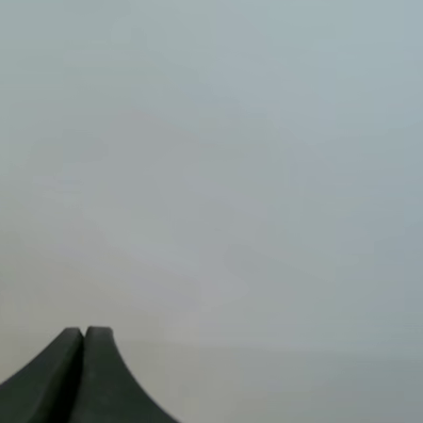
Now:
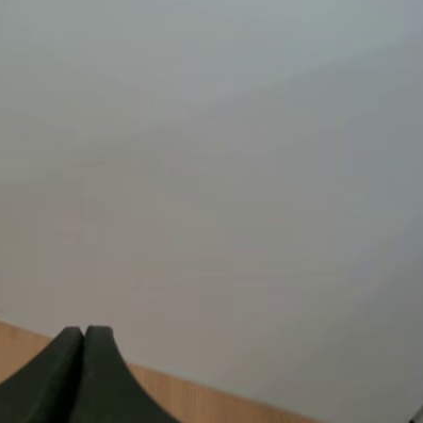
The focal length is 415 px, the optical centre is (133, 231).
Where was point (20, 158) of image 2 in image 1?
[47, 323]
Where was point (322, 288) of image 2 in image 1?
out of view
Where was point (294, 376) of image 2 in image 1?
out of view
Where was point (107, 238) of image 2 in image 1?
hidden
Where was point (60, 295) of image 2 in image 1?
out of view
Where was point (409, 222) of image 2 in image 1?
out of view
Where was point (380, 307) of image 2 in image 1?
out of view
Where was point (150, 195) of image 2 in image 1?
[181, 396]
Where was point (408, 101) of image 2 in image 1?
out of view
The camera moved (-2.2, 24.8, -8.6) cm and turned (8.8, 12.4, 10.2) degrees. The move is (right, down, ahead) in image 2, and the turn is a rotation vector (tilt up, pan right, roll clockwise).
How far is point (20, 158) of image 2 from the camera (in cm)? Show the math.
Match in image 1: (47, 323)
Lens distortion: small
With the camera's turn undone = (47, 323) rotated by (-8.8, -12.4, -10.2) degrees = (-33, 426)
Parallax in y = 426 - 158 = 268 px
Pixels from centre = 426 - 231 = 195 px
Depth = (focal length * move down - pixels from centre * move ahead) / parallax = (415 * 24.8 - 195 * (-8.6)) / 268 = (10292 - (-1677)) / 268 = 11969 / 268 = 44.7 cm
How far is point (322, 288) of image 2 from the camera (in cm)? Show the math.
Match in image 1: out of view, so can't triangulate
Depth by eye ≈ 48.0 cm
